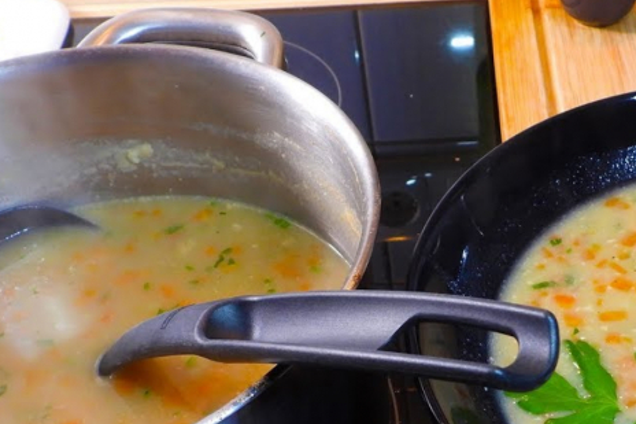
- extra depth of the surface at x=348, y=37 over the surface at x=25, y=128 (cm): 18.9
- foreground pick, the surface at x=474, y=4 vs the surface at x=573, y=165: surface at x=573, y=165
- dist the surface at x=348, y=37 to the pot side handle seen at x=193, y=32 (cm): 17.8
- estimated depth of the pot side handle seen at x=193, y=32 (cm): 55.7
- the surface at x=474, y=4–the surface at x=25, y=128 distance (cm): 32.2
